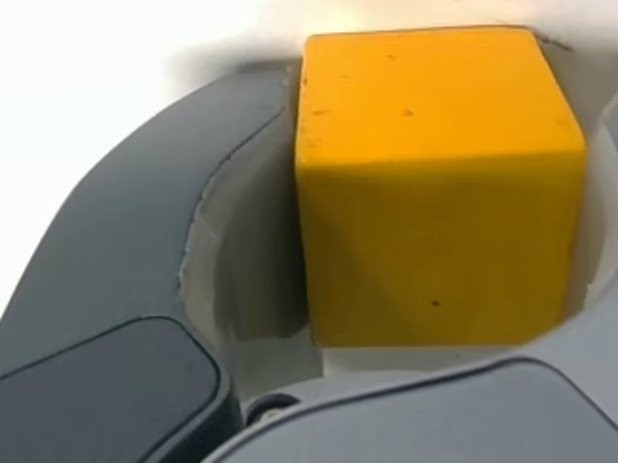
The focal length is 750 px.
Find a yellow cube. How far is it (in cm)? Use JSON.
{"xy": [435, 193], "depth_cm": 10.3}
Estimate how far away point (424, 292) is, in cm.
11.2
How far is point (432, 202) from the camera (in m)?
0.104
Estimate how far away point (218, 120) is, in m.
0.111
